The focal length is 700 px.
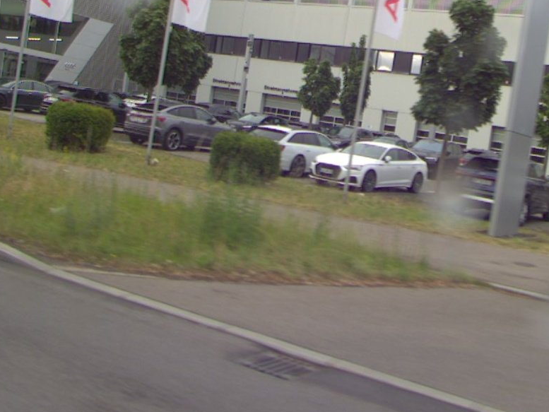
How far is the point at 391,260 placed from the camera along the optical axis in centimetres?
857

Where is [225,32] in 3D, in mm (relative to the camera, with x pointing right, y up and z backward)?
(-4047, 14069, -58308)

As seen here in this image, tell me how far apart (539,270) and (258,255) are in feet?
13.0

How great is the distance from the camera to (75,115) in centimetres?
2007

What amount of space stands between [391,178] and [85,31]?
139 ft

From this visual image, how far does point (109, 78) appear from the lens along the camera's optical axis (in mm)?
59471

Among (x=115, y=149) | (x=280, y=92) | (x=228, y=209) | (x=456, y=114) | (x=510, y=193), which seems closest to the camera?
(x=228, y=209)

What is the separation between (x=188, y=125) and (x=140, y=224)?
15.6m

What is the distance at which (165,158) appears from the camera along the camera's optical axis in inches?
853

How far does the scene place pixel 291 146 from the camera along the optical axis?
20.8 m

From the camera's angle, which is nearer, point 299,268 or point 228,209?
point 299,268

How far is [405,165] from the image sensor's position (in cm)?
2112

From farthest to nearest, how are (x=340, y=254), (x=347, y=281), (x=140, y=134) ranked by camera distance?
(x=140, y=134) > (x=340, y=254) > (x=347, y=281)

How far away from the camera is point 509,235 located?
1376 centimetres

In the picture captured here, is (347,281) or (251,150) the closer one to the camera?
(347,281)

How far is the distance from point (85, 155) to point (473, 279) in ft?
47.7

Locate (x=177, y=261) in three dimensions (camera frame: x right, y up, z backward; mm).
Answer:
(-1039, -581, -7816)

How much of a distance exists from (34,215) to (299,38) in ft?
154

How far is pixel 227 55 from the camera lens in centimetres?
5834

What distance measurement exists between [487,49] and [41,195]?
534 inches

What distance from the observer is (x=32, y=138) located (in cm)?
2317

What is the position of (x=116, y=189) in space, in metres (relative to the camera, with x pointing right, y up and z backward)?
(-2.01, 0.22, -9.19)

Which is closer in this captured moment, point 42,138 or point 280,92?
point 42,138
